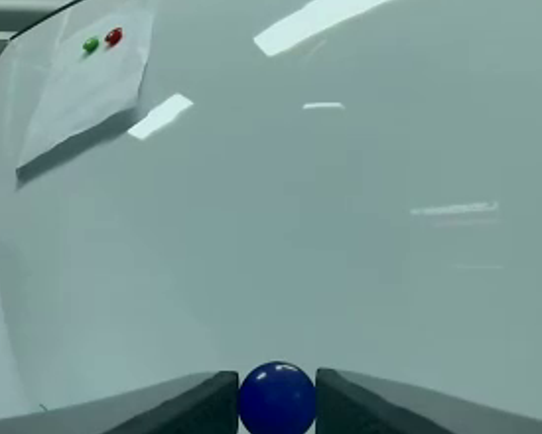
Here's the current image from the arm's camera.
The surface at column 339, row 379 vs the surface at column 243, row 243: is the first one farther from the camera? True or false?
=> False
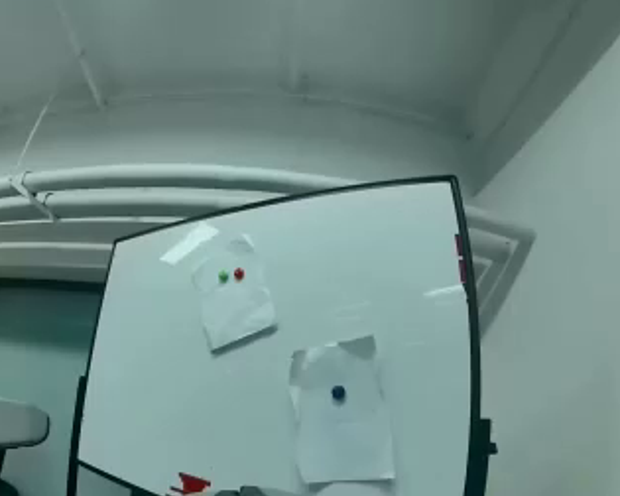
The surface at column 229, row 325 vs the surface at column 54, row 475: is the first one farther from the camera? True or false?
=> False
